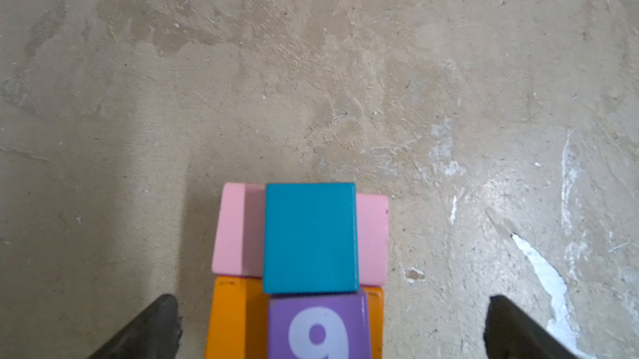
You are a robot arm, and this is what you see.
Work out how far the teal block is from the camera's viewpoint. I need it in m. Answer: 0.095
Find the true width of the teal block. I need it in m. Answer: 0.028
